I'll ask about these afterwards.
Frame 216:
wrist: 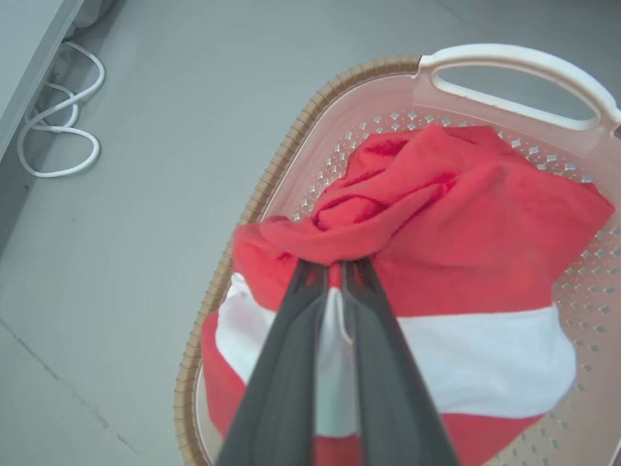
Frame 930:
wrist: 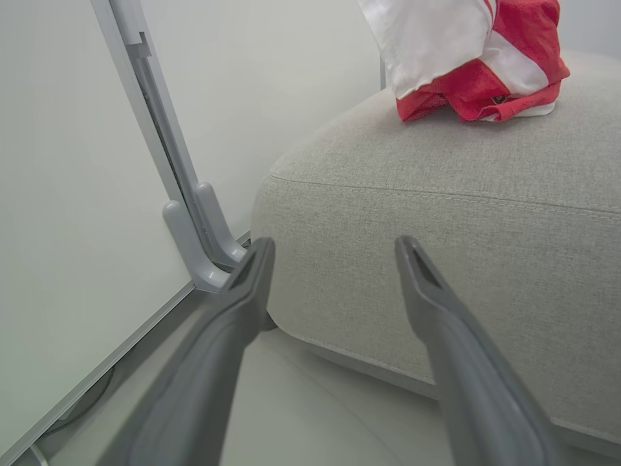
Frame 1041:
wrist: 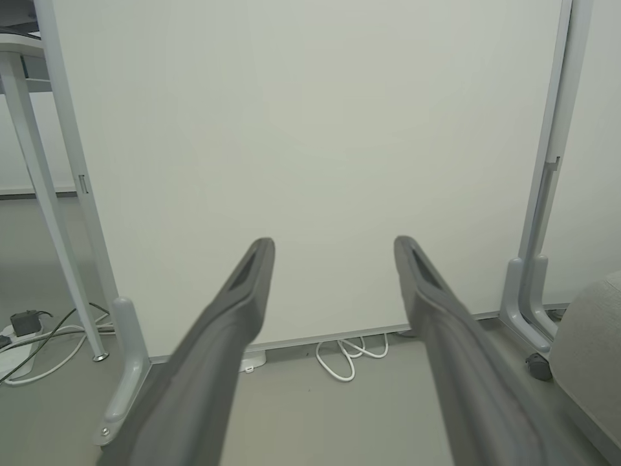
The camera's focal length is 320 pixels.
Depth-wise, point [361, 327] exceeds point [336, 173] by 148 mm.
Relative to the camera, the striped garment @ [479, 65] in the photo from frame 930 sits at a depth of 284 mm.
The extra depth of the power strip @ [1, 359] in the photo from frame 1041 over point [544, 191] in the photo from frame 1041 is 170 mm.
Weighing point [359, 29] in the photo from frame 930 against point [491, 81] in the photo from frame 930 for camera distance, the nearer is point [491, 81] in the photo from frame 930.
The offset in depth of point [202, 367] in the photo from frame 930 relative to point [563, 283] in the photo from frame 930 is -149 mm.
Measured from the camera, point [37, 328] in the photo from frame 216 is 452 mm away.
